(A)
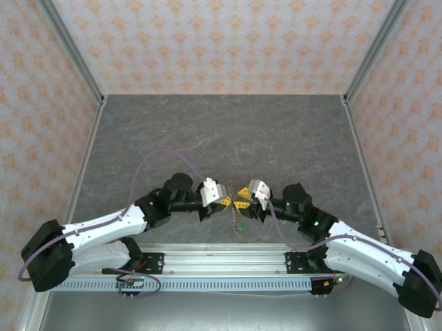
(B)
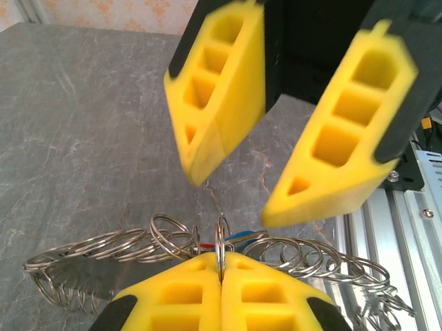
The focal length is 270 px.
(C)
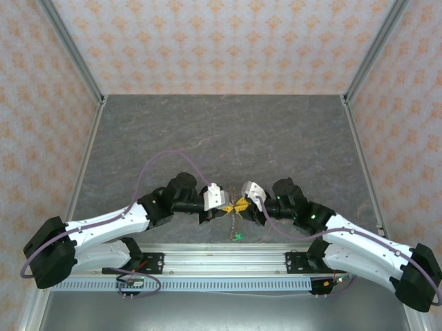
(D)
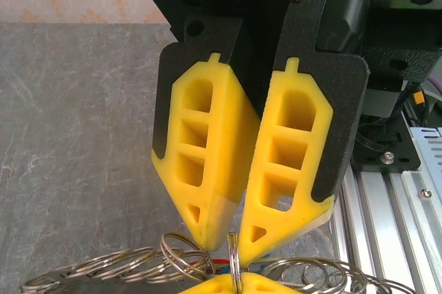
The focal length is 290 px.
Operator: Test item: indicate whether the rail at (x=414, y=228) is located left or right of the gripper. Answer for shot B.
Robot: right
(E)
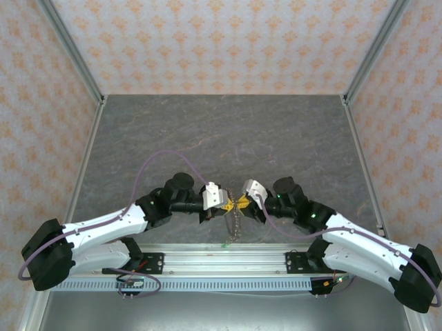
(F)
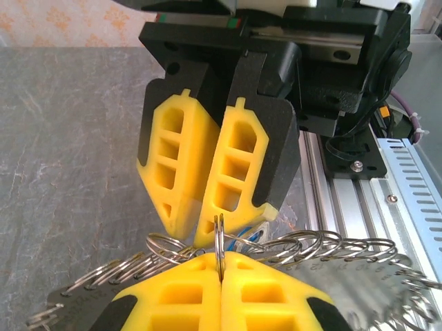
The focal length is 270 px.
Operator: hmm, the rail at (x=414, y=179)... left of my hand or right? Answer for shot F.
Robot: right
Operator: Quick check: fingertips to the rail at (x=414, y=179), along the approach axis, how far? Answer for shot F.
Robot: approx. 21.2cm
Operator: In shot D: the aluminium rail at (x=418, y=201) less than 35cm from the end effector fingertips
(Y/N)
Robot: Y
